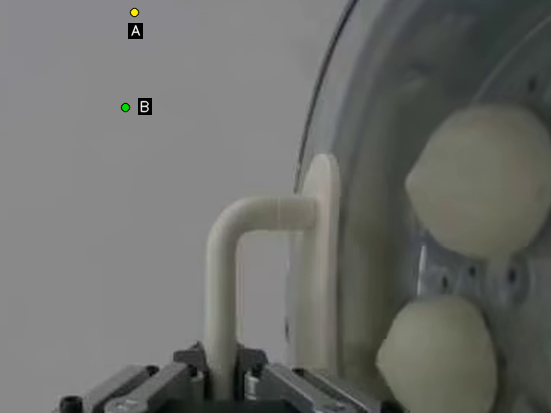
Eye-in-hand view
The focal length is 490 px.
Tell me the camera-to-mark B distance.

57.8 cm

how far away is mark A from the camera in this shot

60.9 cm

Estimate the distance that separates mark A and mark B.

12.9 cm

